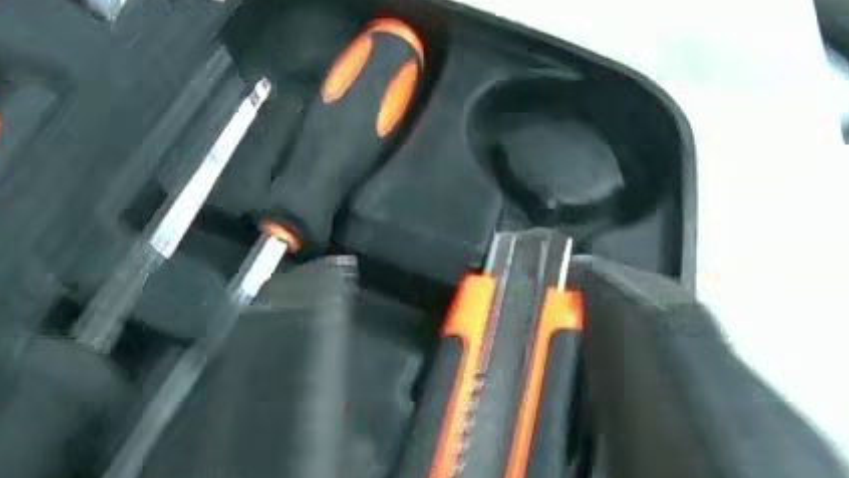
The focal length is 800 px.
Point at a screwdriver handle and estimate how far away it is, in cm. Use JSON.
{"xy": [366, 99], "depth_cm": 21.1}
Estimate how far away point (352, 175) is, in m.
0.198
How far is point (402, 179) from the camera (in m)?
0.200
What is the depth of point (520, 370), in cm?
16.4
